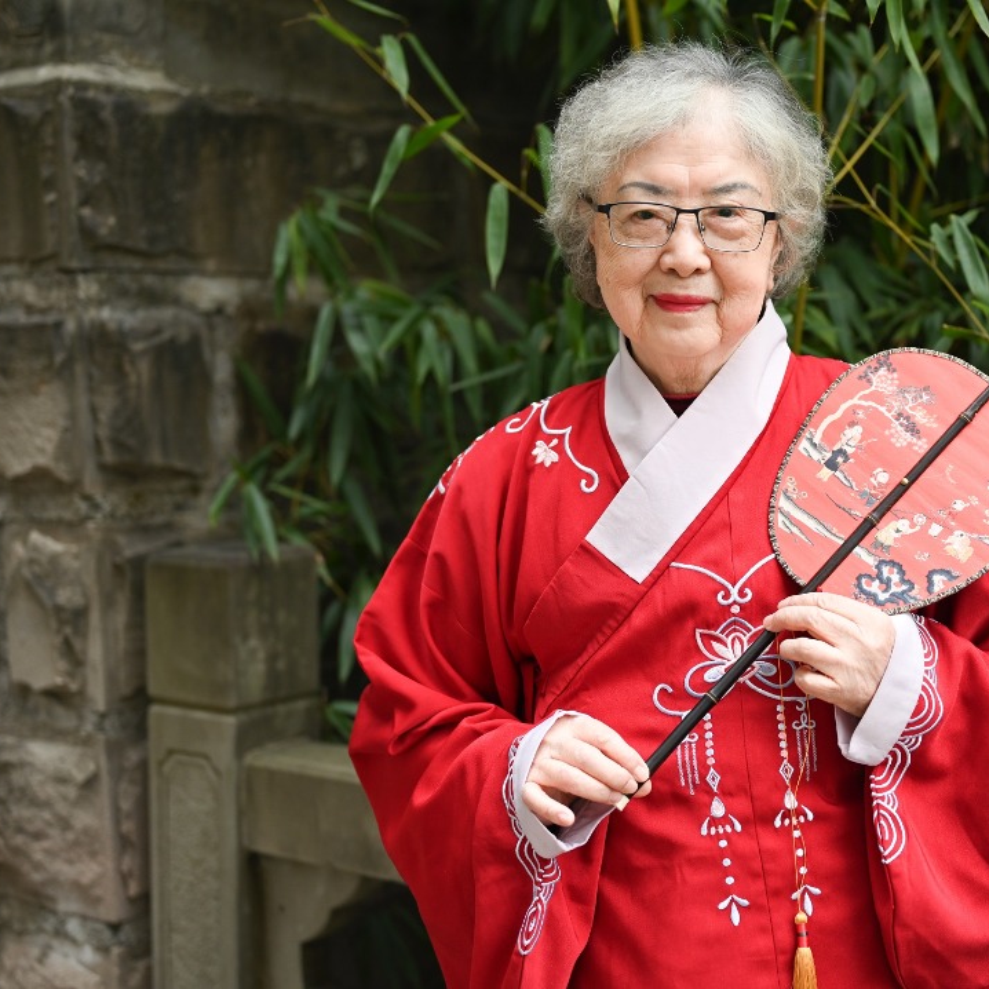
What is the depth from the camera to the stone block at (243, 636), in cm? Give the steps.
Edges: (145, 625), (318, 625)
Actual size parallel to the image plane ≈ 25.3 cm
Size in pixels = 318 − 145 = 173 px
Focal length ≈ 1550 px
Distance from the camera = focal length × actual size / size in pixels = 1550 × 25.3 / 173 = 226.7 cm
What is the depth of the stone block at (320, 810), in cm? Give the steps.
Edges: (241, 830), (379, 830)
Actual size parallel to the image plane ≈ 19.5 cm
Size in pixels = 379 − 241 = 138 px
Distance from the camera = focal length × actual size / size in pixels = 1550 × 19.5 / 138 = 219.0 cm
